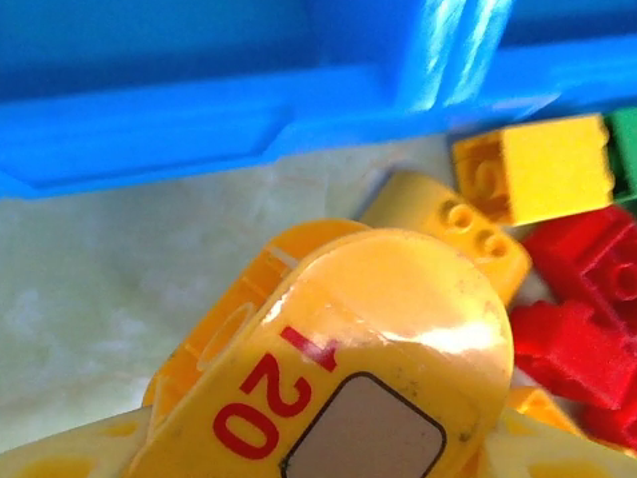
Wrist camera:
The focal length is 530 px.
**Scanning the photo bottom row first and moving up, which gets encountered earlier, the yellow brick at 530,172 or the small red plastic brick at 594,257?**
the small red plastic brick

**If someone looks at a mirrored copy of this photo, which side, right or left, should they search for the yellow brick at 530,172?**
left

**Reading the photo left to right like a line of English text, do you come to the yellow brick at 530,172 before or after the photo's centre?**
after

